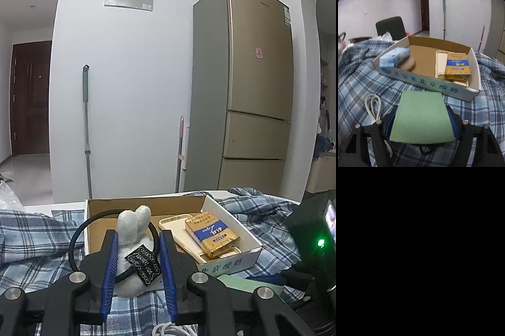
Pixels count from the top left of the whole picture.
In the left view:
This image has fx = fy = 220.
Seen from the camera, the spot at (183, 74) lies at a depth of 141.5 cm.
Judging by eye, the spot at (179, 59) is 137.6 cm from the camera.
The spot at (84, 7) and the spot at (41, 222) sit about 141.9 cm from each other.
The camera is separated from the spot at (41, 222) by 28.2 cm.
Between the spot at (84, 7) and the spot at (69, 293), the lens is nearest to the spot at (69, 293).
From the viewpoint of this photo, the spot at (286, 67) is 110.3 cm away.
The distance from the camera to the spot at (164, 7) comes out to 122.6 cm.
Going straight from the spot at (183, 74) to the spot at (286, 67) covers 70.7 cm.
